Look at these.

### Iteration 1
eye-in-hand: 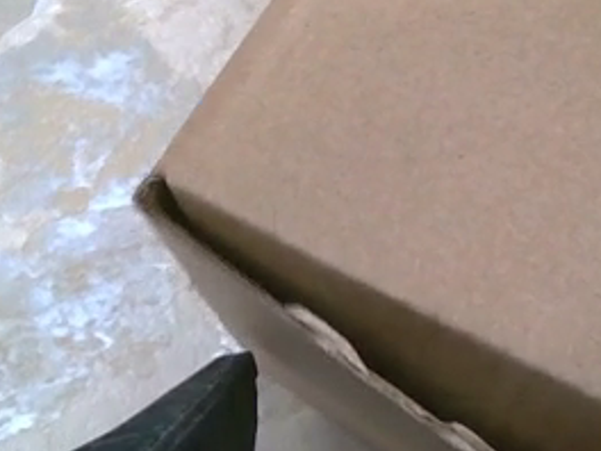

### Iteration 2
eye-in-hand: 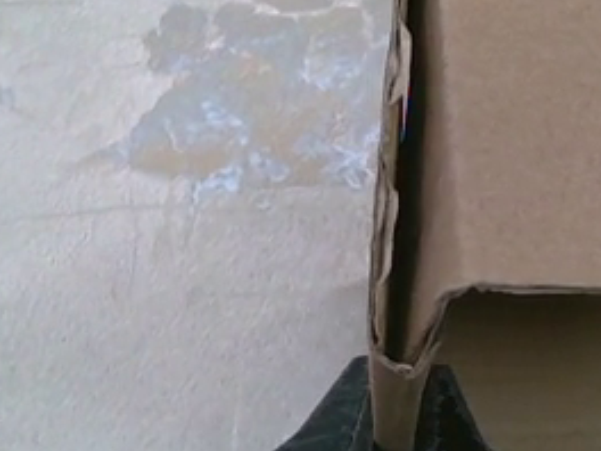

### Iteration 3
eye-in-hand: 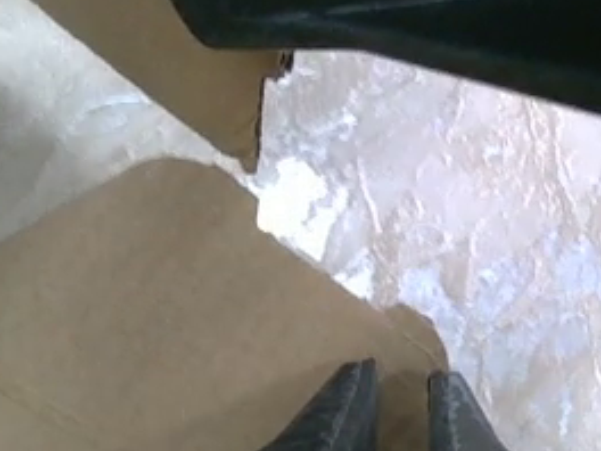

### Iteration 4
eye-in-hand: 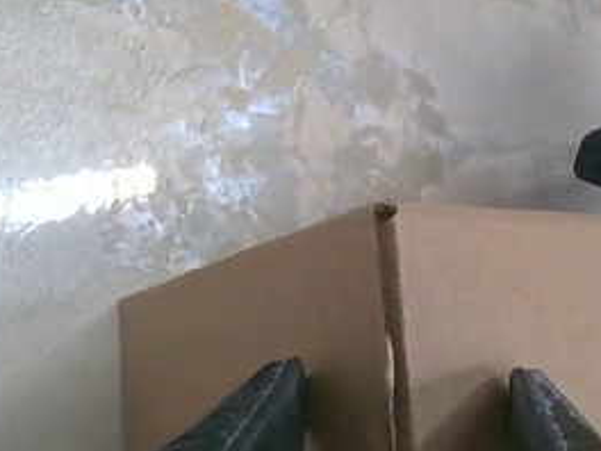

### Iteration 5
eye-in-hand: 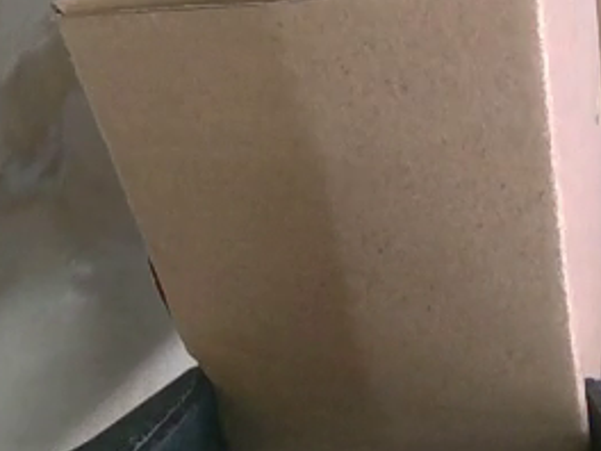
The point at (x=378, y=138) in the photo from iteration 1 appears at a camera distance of 3.6 inches.
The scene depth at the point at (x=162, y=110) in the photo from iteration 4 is 9.4 inches.
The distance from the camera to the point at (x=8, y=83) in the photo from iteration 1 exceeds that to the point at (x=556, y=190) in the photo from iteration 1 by 5.1 inches.
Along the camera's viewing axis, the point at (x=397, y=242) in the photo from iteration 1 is 3.5 inches out.
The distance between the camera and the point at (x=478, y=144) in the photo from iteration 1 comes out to 3.6 inches.
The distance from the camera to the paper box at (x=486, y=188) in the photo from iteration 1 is 3.5 inches.
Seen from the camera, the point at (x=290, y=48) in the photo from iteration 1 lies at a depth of 3.8 inches.
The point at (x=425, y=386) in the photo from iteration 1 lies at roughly 4.1 inches from the camera.
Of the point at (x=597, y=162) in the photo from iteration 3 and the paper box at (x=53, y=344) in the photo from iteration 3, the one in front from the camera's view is the paper box at (x=53, y=344) in the photo from iteration 3.
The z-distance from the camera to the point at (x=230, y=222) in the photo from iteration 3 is 6.8 inches.
